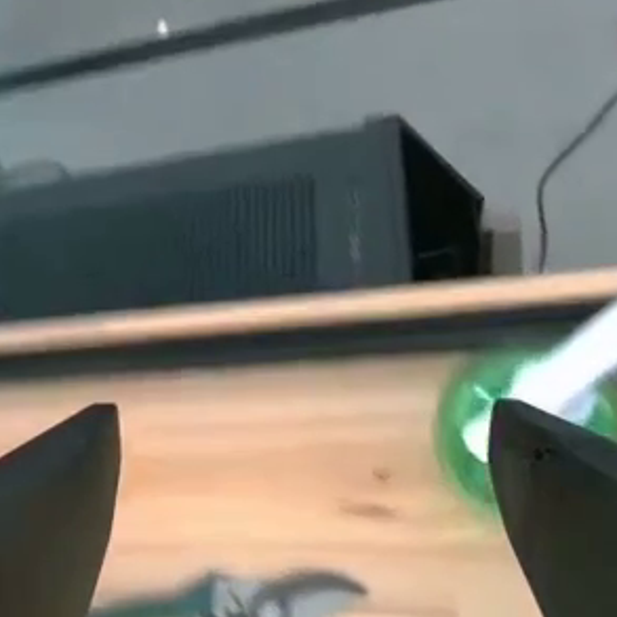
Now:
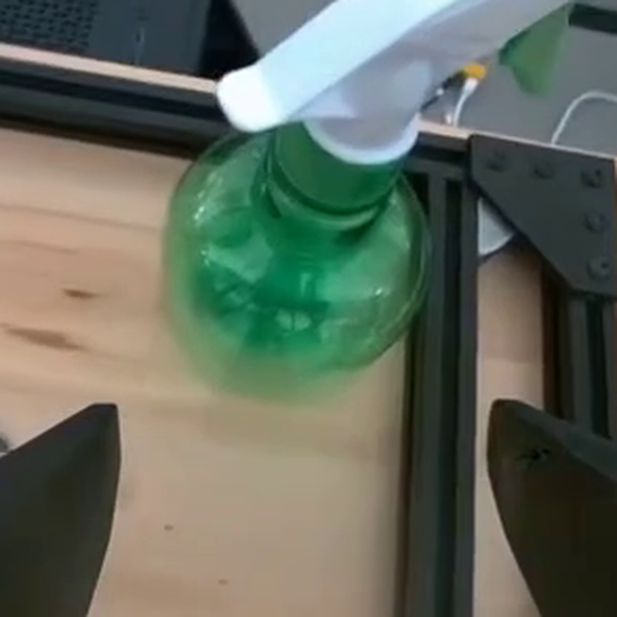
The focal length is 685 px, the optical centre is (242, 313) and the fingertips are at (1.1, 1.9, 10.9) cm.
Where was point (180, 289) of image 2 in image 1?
[447, 460]
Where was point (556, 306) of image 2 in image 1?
out of view
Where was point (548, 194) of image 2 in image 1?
out of view
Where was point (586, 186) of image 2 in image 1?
out of view
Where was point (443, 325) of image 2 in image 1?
out of view
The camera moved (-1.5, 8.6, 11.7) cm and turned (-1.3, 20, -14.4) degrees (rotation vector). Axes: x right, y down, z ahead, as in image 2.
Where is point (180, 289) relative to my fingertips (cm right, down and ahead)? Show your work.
Same point in image 1: (447, 460)
Lens distortion: small
Without the rotation = (447, 460) rotated by (1.3, -20, 14.4) degrees = (165, 455)
Disparity in y = 455 − 289 = 166 px
Pixels from centre = 455 − 313 = 142 px
Depth = (focal length × move down − pixels from centre × move ahead) / disparity = (685 × 8.6 − 142 × 11.7) / 166 = (5891 − 1661.4) / 166 = 4229.6 / 166 = 25.5 cm
Right of the camera = (x − centre x) × depth / focal length = (180 − 242) × 25.5 / 685 = -2.3 cm
Down from the camera = (y − centre y) × depth / focal length = (289 − 313) × 25.5 / 685 = -0.9 cm
From the fingertips = (right, down, depth) − fingertips = (-2.3, -0.9, 25.5) − (1.1, 1.9, 10.9) = (-3.4, -2.8, 14.6) cm
Between the fingers? no
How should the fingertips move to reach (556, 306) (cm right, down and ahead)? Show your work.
Same point in image 1: out of view, so can't triangulate
Depth by eye ≈ 25.9 cm
Right of the camera = (x − centre x) × depth / focal length = (556 − 242) × 25.9 / 685 = 11.9 cm
Down from the camera = (y − centre y) × depth / focal length = (306 − 313) × 25.9 / 685 = -0.3 cm
From the fingertips = (right, down, depth) − fingertips = (11.9, -0.3, 25.9) − (1.1, 1.9, 10.9) = (10.8, -2.2, 15.0) cm
Between the fingers? no
